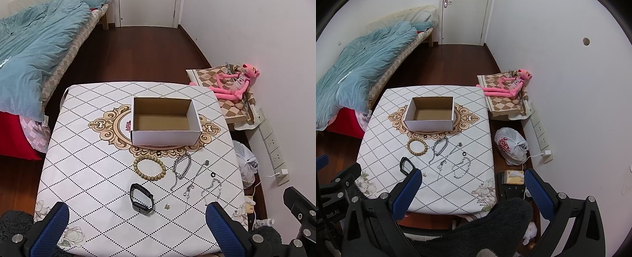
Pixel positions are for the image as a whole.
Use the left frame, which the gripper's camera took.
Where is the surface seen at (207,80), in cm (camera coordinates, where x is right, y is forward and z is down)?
(33.7, 106.6, -33.2)

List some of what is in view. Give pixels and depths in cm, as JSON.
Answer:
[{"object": "watch", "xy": [142, 199], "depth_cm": 37.1}, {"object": "open box", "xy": [165, 133], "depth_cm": 41.8}]

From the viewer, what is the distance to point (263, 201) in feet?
2.512

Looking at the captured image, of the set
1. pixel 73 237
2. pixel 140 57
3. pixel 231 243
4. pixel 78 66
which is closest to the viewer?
pixel 231 243

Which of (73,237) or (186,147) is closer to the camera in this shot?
(73,237)

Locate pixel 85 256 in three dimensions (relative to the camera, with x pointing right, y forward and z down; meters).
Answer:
(-0.161, 0.271, 0.290)

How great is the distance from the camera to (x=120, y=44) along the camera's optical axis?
1786 mm

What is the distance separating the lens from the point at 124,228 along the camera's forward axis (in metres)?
0.324

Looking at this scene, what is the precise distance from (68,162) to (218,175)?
421 millimetres

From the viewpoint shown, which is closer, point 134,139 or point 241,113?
point 134,139

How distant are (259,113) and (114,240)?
98.4 centimetres

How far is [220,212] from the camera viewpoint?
0.090 m

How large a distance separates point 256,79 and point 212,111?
0.582 meters

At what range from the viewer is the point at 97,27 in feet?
6.926

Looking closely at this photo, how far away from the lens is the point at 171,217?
0.352 m

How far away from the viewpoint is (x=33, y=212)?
63.3 cm

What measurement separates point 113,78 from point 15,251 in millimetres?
1436

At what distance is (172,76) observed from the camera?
145.0cm
